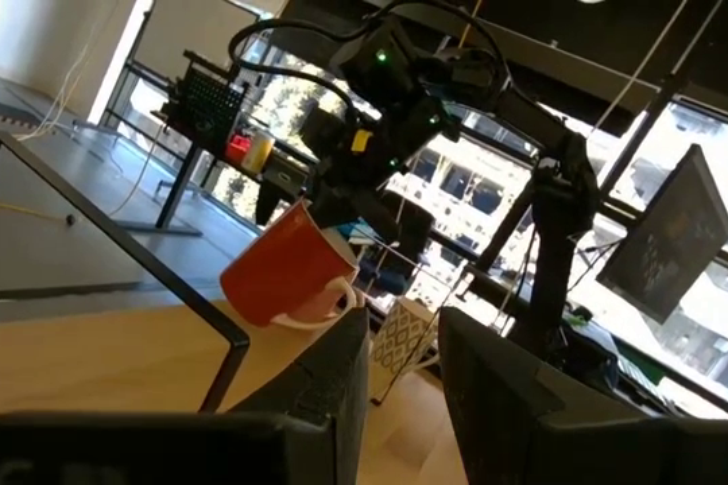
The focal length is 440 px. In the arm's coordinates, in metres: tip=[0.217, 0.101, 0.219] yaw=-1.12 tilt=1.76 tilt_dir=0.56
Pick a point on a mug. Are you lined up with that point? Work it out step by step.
Mug: at (286, 267)
Spot straight below the gripper: below the image
Offset right in the image ≈ -0.052 m
Offset up in the image ≈ 0.322 m
Image right, in the arm's axes = (cos(yaw), sin(yaw)) = (cos(-1.12), sin(-1.12)) = (0.436, -0.900)
Image up, in the arm's axes = (-sin(yaw), cos(yaw)) = (0.900, 0.436)
Move = offset right * image right + offset up * image up = -0.052 * (0.436, -0.900) + 0.322 * (0.900, 0.436) = (0.267, 0.187) m
Target = tip + move = (0.217, 0.101) + (0.267, 0.187) = (0.484, 0.288) m
Distance to move = sqrt(0.267^2 + 0.187^2) = 0.326 m
Lined up (within 0.02 m)? 0.326 >= 0.02, so no
